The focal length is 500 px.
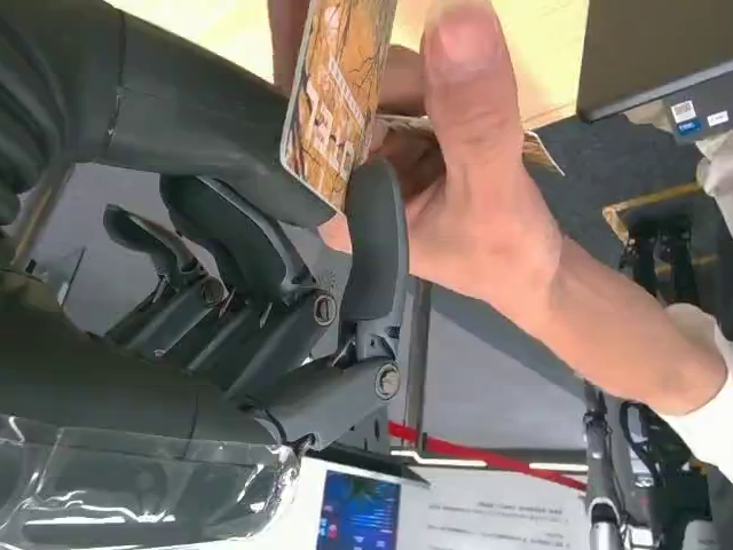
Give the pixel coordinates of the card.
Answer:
[337, 96]

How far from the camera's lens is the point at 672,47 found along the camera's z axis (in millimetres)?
173

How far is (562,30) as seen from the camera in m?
0.41

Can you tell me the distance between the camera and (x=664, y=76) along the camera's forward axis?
0.17m

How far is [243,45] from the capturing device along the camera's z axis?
1.522ft

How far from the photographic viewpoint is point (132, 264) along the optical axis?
8.734 feet
